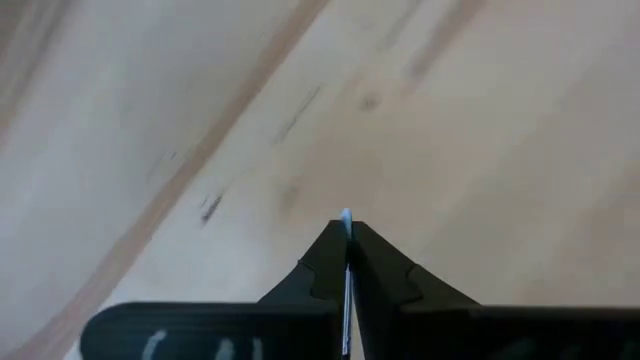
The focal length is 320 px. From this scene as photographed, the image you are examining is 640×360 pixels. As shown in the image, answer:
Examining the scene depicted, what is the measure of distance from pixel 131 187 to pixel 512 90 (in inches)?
5.74

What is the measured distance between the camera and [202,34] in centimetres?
10.9

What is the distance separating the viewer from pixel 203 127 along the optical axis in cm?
11.6

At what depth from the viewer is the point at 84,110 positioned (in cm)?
11.3

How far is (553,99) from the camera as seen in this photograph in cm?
12.1

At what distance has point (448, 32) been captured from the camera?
0.371 feet

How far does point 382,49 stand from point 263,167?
60mm

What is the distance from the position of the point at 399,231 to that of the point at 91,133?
0.393 feet

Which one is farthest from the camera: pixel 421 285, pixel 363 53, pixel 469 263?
pixel 469 263

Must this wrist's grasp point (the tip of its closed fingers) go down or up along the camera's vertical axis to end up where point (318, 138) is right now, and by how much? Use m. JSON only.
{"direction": "up", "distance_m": 0.035}

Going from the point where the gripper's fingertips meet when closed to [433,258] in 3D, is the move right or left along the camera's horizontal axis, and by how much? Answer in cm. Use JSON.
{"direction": "right", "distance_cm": 3.6}

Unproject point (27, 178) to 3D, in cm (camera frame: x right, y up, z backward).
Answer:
(-10.7, 0.2, -11.7)

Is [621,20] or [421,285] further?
[621,20]

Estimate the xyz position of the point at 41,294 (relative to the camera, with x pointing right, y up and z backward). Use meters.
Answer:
(-0.111, -0.044, -0.127)

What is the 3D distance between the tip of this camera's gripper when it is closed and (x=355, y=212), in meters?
0.019

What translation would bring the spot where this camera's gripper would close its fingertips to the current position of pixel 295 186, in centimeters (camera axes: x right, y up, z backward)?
(-2.0, 1.8, -1.3)

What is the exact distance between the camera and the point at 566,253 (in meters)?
0.136

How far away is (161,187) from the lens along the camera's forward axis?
120 mm

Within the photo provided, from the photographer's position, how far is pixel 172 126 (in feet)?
0.379

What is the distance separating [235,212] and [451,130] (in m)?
0.087

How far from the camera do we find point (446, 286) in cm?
6.5

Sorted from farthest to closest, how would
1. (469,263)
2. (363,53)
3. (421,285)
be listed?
1. (469,263)
2. (363,53)
3. (421,285)

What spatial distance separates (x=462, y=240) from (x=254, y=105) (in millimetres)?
97

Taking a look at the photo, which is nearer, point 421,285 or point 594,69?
point 421,285

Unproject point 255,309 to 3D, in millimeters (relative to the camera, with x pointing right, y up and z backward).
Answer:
(-7, -13, -34)

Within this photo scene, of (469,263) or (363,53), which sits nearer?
(363,53)

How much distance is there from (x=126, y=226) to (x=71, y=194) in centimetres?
2.2
